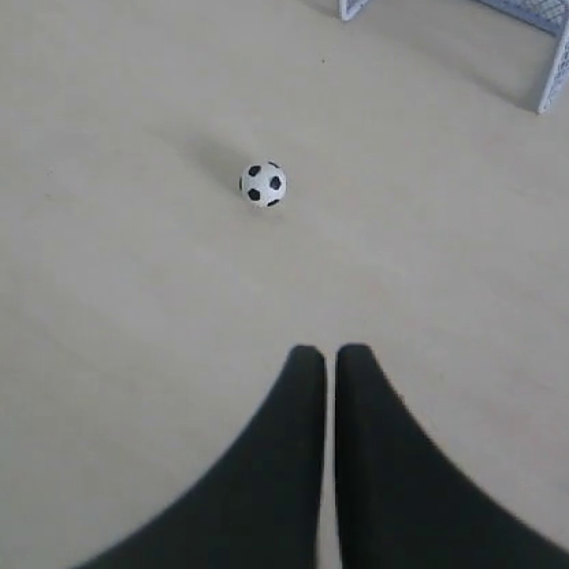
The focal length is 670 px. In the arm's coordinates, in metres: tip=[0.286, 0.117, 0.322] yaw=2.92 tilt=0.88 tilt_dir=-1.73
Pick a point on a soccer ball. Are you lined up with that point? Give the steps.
Soccer ball: pixel (261, 182)
Going straight down, the gripper lands at: (365, 539)
Gap right in the picture ≈ -0.072 m
Gap up in the picture ≈ 0.235 m
Picture right, in the arm's axes = (cos(yaw), sin(yaw)) = (cos(2.92), sin(2.92)) = (-0.976, 0.220)
Picture up, in the arm's axes = (-sin(yaw), cos(yaw)) = (-0.220, -0.976)
Move = gap right × picture right + gap up × picture up = -0.072 × (-0.976, 0.220) + 0.235 × (-0.220, -0.976) = (0.019, -0.245) m
Target = tip + move = (0.286, 0.117) + (0.019, -0.245) = (0.305, -0.128) m
Distance to move = √(0.019² + (-0.245)²) = 0.246 m
Lined up (within 0.02 m)? 0.246 ≥ 0.02, so no
